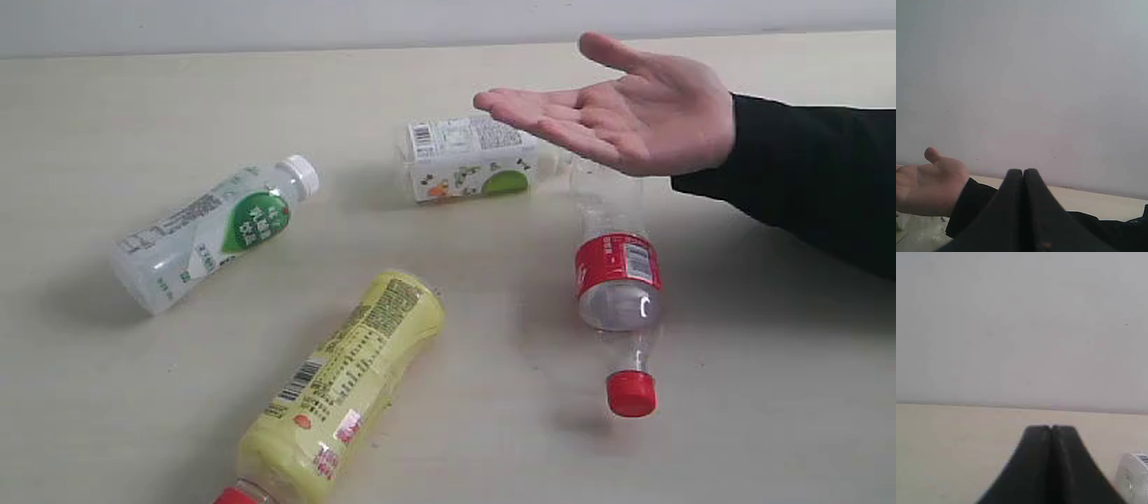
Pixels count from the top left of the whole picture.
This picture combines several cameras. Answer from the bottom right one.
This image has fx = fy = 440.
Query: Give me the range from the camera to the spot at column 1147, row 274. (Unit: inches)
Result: 27.2 in
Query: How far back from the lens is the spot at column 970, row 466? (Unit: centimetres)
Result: 56.7 cm
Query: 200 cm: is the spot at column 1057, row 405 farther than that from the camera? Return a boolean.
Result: False
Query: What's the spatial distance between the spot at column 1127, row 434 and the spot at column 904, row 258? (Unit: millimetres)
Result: 436 mm
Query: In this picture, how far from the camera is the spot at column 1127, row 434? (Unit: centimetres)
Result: 71.8 cm
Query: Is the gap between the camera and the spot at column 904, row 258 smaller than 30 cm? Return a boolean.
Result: False
